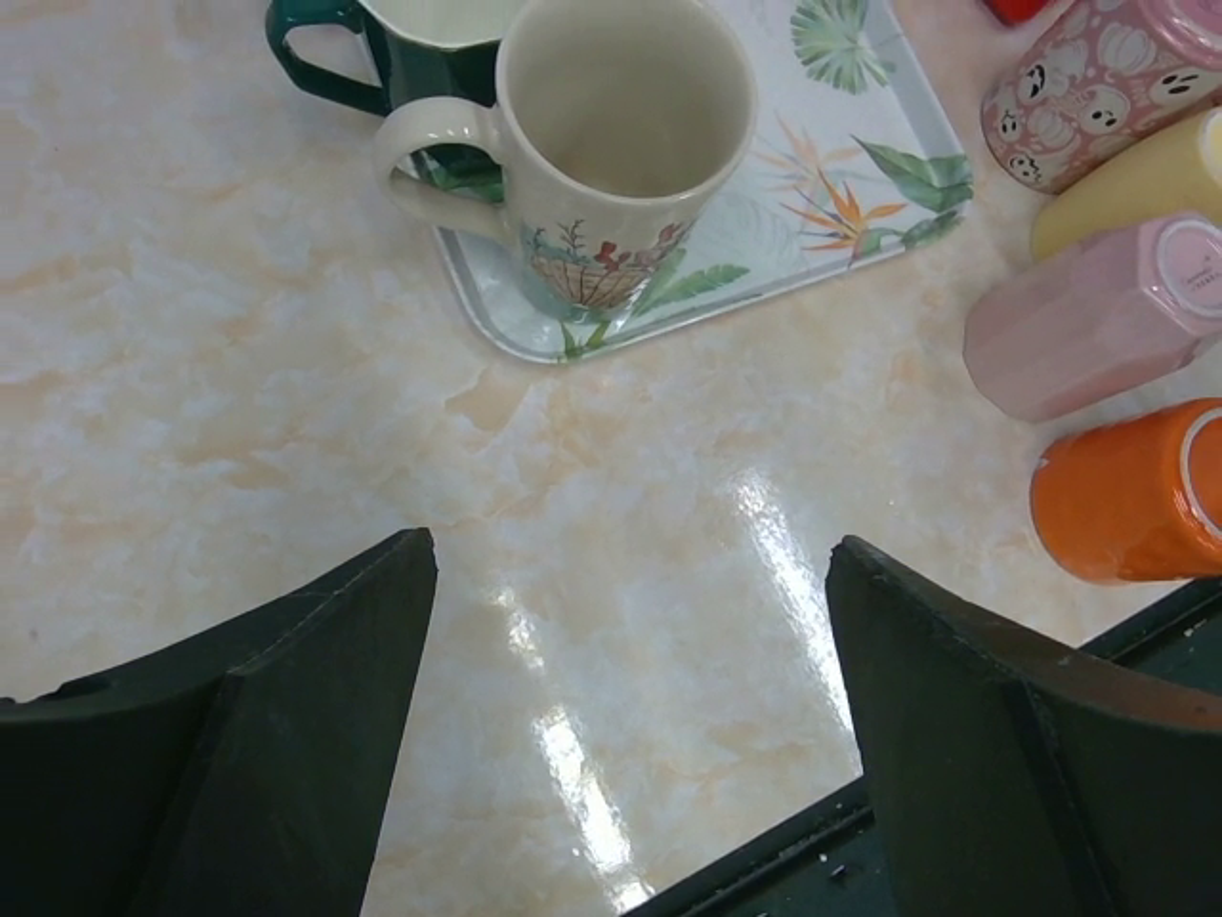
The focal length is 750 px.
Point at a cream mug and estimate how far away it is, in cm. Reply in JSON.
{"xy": [617, 125], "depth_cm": 32.5}
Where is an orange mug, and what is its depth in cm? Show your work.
Position in the image: (1127, 495)
Edges: (1126, 421), (1126, 579)
Apparent span = 579 − 421 = 158 px
True span ≈ 8.2 cm
Depth = focal length × true span ÷ apparent span = 750 × 8.2 ÷ 158 = 38.9 cm
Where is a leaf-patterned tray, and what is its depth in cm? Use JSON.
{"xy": [854, 176], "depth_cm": 43.4}
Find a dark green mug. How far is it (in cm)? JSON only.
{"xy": [417, 67], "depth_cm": 29.1}
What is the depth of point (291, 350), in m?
0.359
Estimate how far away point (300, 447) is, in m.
0.350
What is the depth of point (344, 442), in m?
0.354
